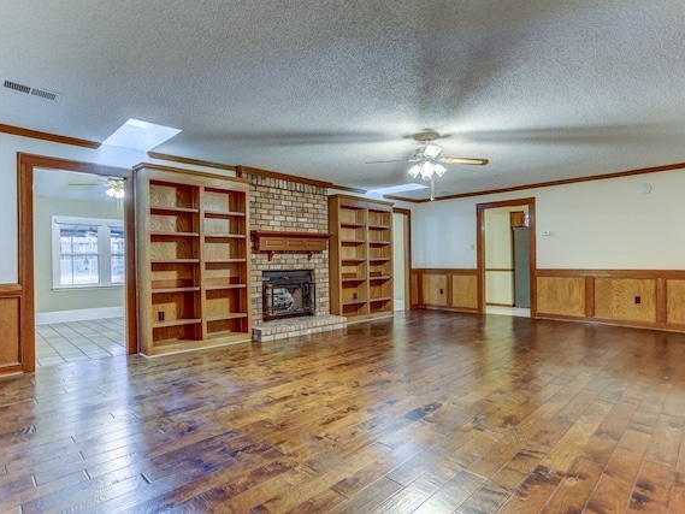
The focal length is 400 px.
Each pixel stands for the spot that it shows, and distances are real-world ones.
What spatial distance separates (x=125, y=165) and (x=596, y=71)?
483 centimetres

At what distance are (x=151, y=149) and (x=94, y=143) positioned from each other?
1.86 ft

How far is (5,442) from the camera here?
2.52 m

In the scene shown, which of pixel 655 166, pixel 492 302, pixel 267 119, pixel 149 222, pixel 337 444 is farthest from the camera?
pixel 492 302

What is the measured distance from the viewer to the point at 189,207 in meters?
5.24

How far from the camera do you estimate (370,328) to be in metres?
6.34

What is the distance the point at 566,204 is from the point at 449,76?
496 cm

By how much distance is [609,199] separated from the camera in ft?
20.6

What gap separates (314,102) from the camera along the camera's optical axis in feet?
11.0

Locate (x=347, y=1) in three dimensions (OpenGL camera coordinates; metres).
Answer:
(0.03, 1.30, -2.04)

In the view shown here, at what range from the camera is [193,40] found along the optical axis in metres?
2.44

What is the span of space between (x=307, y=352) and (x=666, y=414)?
3356 mm

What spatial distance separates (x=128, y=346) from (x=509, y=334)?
500 cm

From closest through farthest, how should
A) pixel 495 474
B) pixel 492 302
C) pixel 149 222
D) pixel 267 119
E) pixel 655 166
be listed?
pixel 495 474 < pixel 267 119 < pixel 149 222 < pixel 655 166 < pixel 492 302

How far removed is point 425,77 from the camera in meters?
2.89

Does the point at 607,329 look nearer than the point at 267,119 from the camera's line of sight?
No

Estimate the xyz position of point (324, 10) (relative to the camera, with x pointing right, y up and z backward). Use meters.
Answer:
(-0.09, 1.30, -2.12)

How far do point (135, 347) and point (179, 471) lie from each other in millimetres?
3227

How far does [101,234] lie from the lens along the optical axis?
8351 mm

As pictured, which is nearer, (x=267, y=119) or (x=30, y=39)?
(x=30, y=39)

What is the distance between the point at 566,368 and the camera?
150 inches

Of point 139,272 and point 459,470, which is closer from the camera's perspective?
point 459,470

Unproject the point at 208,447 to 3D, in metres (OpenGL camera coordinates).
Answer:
(-0.78, -1.11, -2.38)
